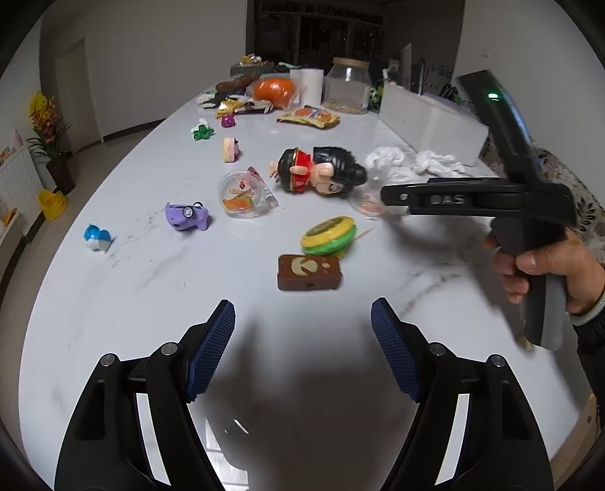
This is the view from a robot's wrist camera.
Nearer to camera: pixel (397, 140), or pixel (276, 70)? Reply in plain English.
Pixel (397, 140), it seems.

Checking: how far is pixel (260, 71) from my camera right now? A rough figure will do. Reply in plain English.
66 cm from the camera.

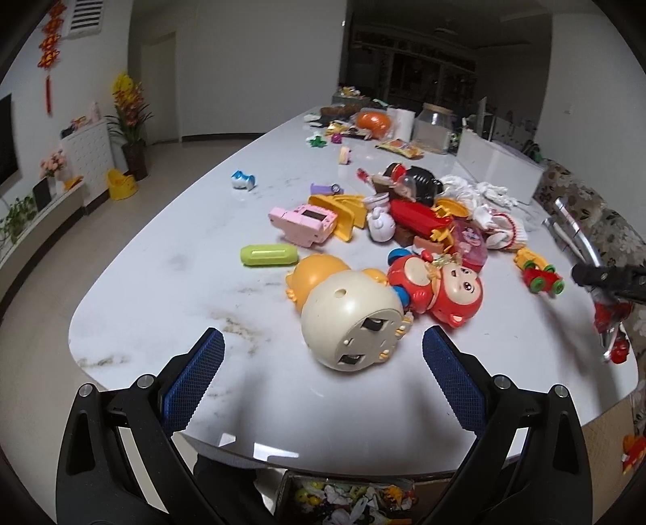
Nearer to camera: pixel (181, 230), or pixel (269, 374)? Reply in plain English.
Pixel (269, 374), it seems.

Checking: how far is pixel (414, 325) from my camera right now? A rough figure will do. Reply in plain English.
19 cm from the camera.

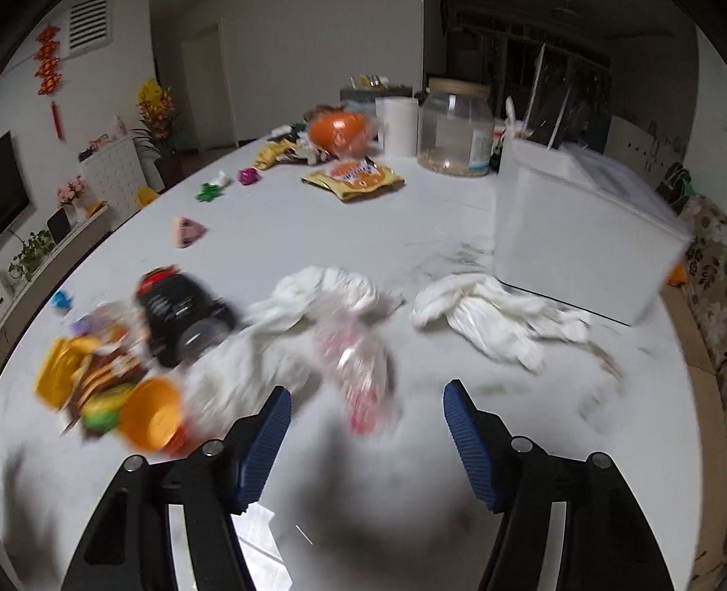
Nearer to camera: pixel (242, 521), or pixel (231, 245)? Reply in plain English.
Pixel (242, 521), it seems.

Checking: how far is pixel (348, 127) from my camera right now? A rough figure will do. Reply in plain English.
40 cm from the camera.

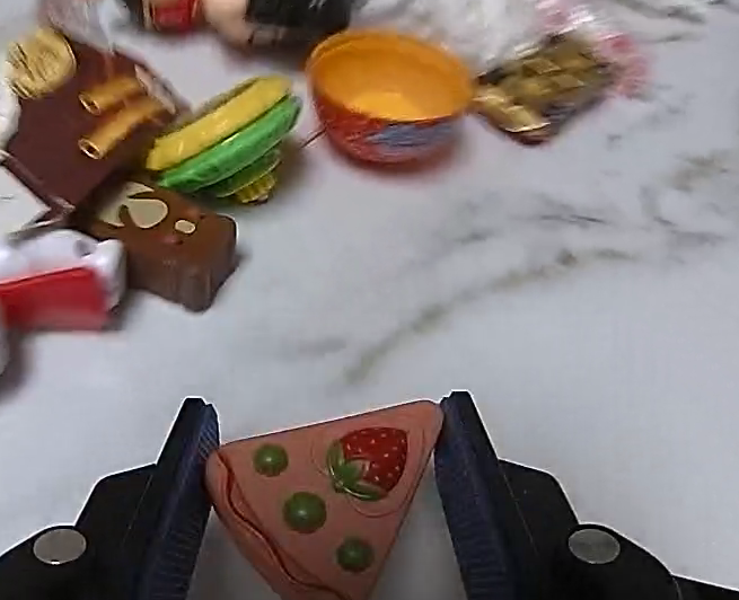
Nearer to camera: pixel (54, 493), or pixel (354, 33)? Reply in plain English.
Pixel (54, 493), it seems.

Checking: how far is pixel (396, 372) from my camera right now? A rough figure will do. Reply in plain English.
17 cm from the camera.

